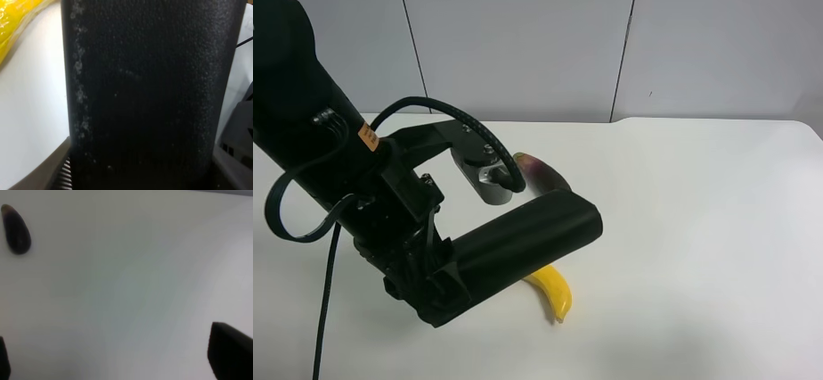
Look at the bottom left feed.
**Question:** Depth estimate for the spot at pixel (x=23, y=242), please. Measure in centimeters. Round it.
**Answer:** about 24 centimeters

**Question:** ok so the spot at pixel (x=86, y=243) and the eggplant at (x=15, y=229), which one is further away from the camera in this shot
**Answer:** the spot at pixel (x=86, y=243)

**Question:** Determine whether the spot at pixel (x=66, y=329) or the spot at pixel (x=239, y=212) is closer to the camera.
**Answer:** the spot at pixel (x=66, y=329)

